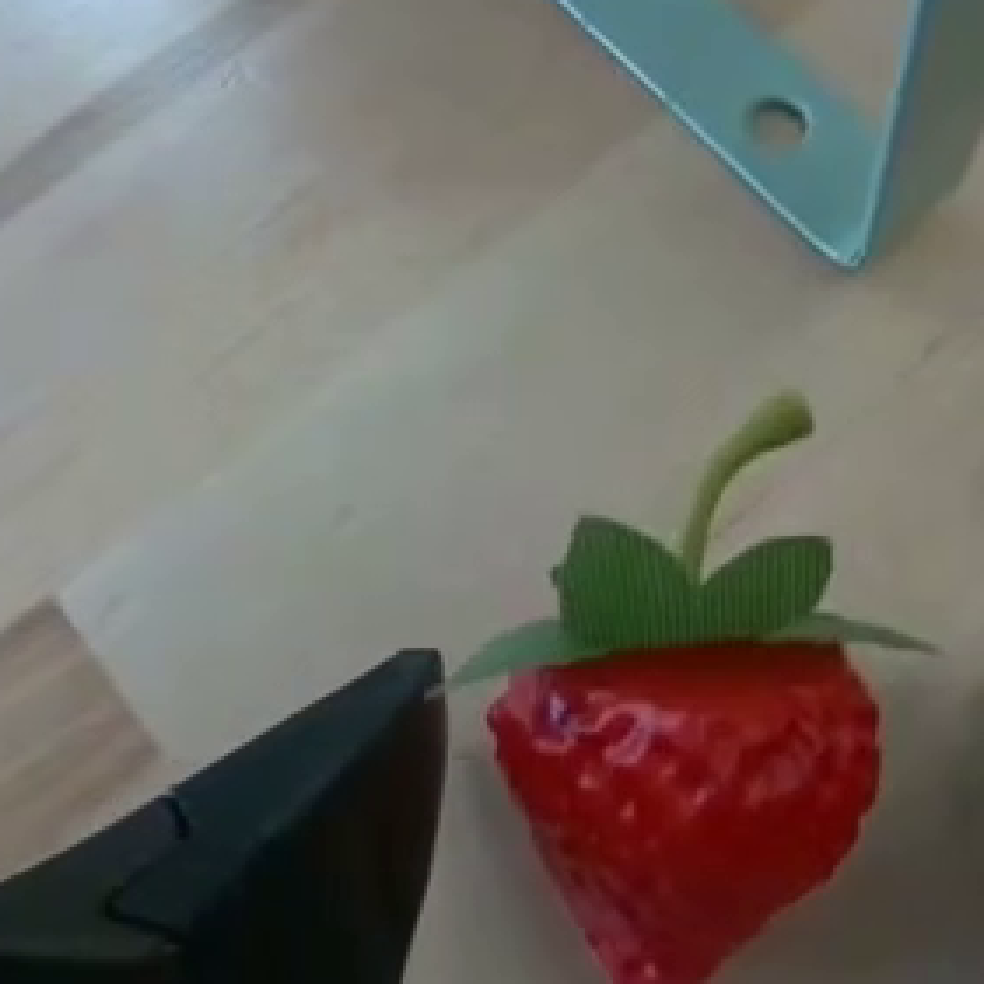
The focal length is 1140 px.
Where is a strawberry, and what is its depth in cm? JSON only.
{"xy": [688, 782], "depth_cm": 8.3}
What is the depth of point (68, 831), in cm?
11.2
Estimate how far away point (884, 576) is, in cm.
11.4
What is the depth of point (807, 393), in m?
0.12
